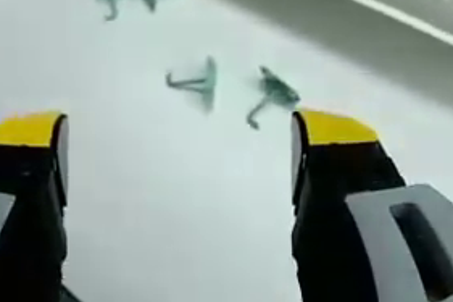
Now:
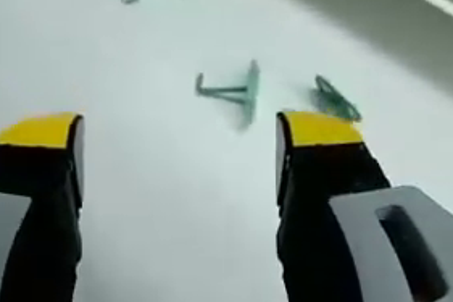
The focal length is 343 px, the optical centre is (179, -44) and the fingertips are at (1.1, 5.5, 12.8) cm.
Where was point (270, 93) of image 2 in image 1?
[228, 85]
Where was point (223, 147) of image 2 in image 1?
[192, 138]
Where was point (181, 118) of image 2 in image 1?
[154, 114]
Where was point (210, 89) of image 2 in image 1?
[178, 82]
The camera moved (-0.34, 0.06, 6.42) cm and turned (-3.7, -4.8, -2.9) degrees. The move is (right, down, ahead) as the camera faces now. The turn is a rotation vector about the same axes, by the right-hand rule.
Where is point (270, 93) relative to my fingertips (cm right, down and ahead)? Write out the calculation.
Match in image 1: (228, 85)
Lens distortion: too large to triangulate
Depth by eye ≈ 21.5 cm
Right of the camera ≈ 6.2 cm
Down from the camera ≈ 9.4 cm
From the fingertips = (right, down, depth) - fingertips = (6.2, 9.4, 21.5) - (1.1, 5.5, 12.8) = (5.1, 3.9, 8.7) cm
Between the fingers? no
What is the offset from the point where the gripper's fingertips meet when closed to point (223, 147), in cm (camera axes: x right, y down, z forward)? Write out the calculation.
Match in image 1: (192, 138)
Lens distortion: too large to triangulate
Depth by eye ≈ 18.9 cm
Right of the camera ≈ 2.8 cm
Down from the camera ≈ 12.0 cm
From the fingertips = (right, down, depth) - fingertips = (2.8, 12.0, 18.9) - (1.1, 5.5, 12.8) = (1.7, 6.5, 6.1) cm
Between the fingers? no
